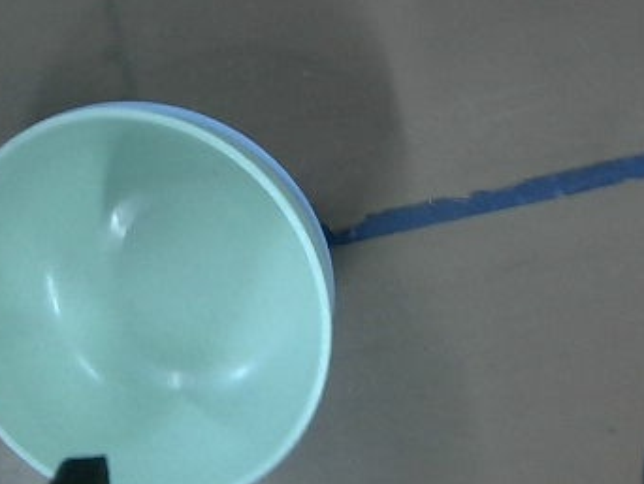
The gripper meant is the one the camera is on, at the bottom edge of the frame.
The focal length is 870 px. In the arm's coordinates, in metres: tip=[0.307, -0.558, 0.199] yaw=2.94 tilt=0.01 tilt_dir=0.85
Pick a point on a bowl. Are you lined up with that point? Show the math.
Bowl: at (134, 279)
Spot straight below the gripper: (342, 253)
Offset right in the image ~ -0.083 m
Offset up in the image ~ -0.008 m
Image right, in the arm's axes = (cos(yaw), sin(yaw)) = (cos(2.94), sin(2.94)) = (-0.980, 0.200)
Image up, in the arm's axes = (-sin(yaw), cos(yaw)) = (-0.200, -0.980)
Move = offset right * image right + offset up * image up = -0.083 * (-0.980, 0.200) + (-0.008) * (-0.200, -0.980) = (0.083, -0.009) m
Target = tip + move = (0.307, -0.558) + (0.083, -0.009) = (0.390, -0.567) m
Distance to move = sqrt(0.083**2 + (-0.009)**2) = 0.083 m
Lined up (within 0.02 m)? 0.083 >= 0.02, so no
